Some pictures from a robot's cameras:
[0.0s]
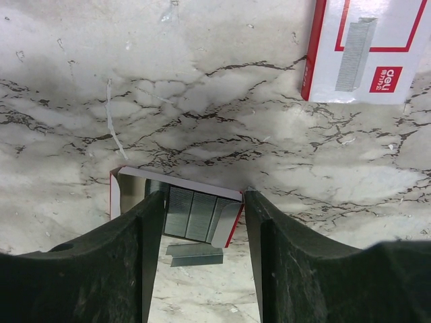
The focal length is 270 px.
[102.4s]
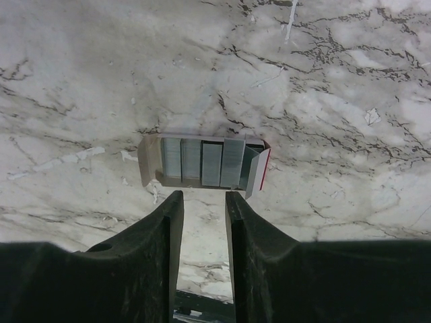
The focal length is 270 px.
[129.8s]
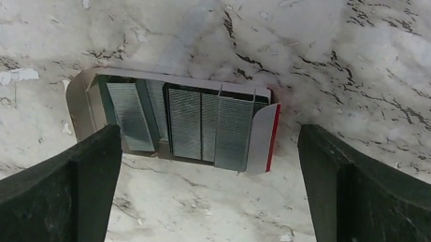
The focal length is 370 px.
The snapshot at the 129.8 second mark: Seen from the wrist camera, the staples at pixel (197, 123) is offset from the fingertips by 0.5 cm left.
